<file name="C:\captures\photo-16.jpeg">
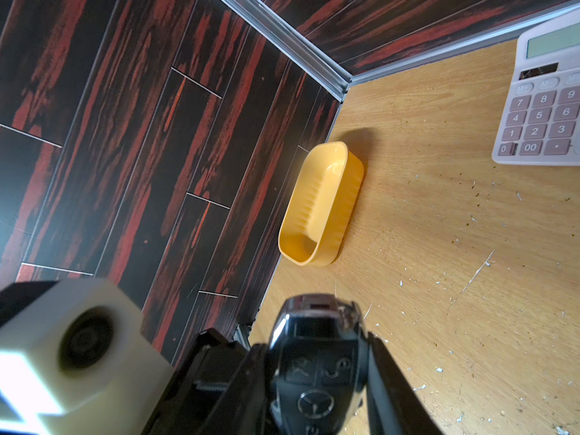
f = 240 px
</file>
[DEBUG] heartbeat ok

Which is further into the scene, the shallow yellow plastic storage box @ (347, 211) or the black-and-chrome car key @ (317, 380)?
shallow yellow plastic storage box
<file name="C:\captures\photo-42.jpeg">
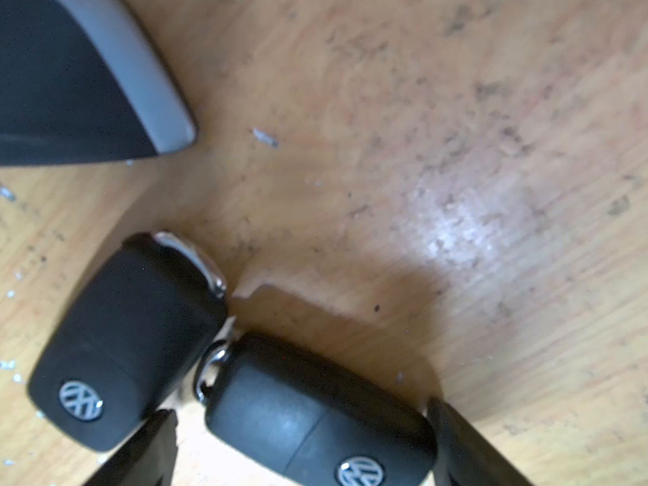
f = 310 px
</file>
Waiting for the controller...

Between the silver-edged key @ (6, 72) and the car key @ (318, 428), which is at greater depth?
car key
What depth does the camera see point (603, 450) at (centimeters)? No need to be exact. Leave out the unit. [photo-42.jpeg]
10
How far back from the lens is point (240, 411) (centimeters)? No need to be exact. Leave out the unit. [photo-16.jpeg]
6
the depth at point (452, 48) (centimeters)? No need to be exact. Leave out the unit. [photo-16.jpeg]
39
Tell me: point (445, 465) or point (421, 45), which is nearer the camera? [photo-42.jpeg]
point (421, 45)
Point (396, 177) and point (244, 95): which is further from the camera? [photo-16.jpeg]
point (244, 95)
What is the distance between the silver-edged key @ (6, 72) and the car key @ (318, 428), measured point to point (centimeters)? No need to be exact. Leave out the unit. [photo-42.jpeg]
10
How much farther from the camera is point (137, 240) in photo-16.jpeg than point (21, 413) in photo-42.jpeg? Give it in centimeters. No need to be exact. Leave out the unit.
50
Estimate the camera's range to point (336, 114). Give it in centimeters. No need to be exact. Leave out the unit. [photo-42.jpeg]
7
